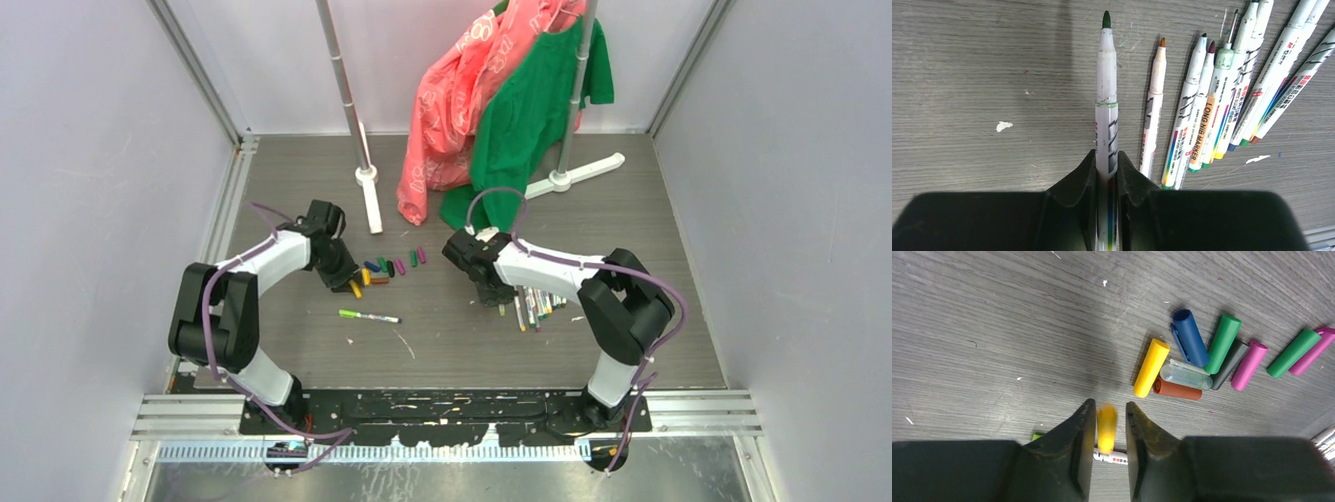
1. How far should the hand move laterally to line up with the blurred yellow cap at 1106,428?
From here, 0.002 m left.
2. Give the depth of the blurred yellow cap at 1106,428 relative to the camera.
Depth: 0.138 m.
